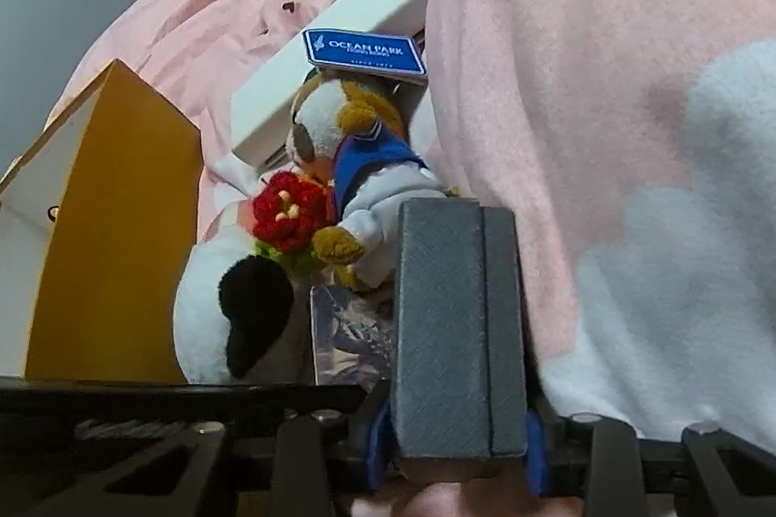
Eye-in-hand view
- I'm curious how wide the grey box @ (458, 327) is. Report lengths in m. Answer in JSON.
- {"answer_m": 0.031}
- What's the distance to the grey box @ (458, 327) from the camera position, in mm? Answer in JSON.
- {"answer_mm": 127}
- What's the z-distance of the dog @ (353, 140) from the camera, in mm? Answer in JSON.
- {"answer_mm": 237}
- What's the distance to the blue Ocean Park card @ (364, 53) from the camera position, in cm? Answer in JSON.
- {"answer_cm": 25.9}
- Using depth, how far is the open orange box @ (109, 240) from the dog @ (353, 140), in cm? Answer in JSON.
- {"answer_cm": 16.5}
